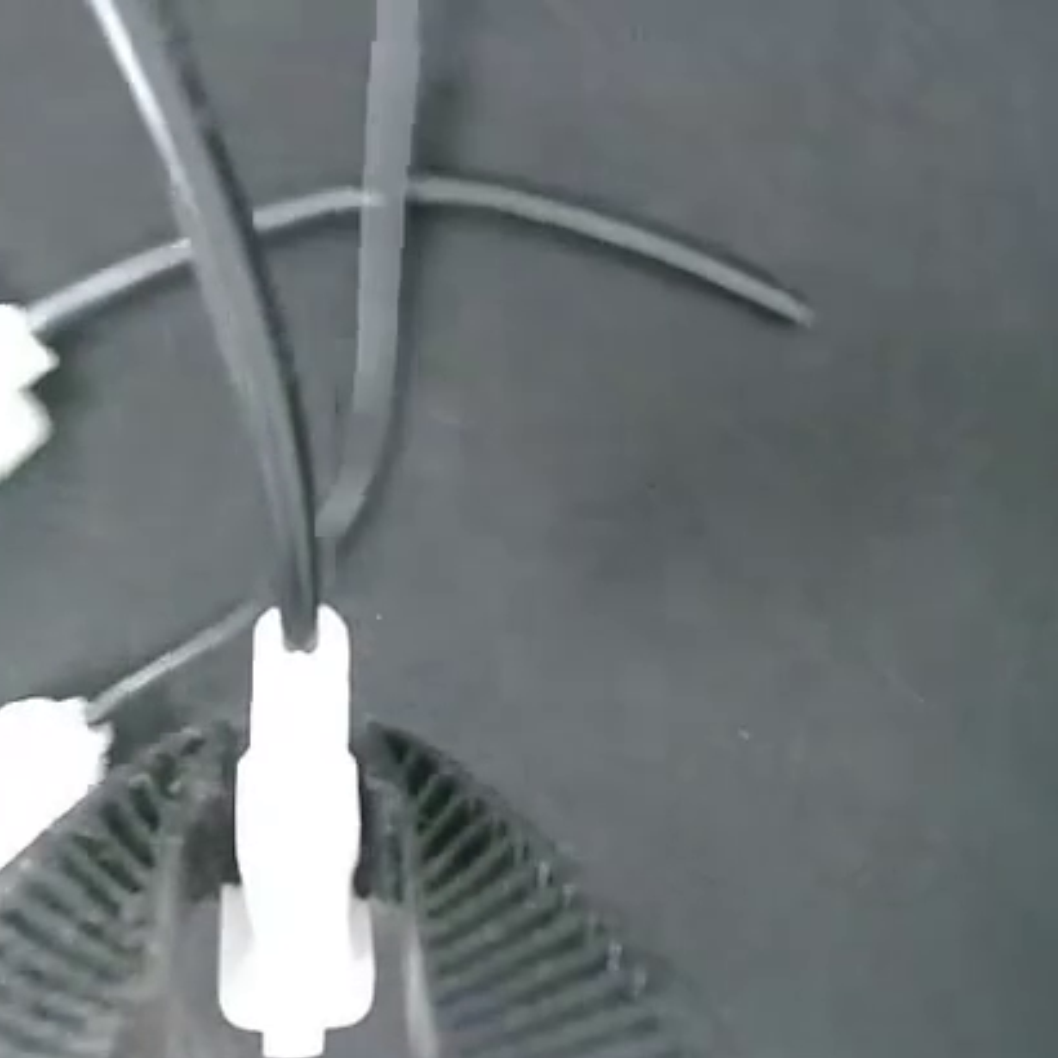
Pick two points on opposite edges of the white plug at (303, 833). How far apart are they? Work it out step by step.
Physical size ≈ 1.3 cm
Opposite edges: (233, 833), (362, 833)
Size in pixels = 362 - 233 = 129 px
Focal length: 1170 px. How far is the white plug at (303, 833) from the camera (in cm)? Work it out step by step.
Depth = focal length × physical size / size in pixels = 1170 × 1.3 / 129 = 11.8 cm
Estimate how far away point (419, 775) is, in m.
0.121
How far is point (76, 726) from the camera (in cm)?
19.5
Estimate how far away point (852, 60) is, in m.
0.176
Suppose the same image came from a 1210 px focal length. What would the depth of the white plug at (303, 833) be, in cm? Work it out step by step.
Depth = focal length × physical size / size in pixels = 1210 × 1.3 / 129 = 12.2 cm
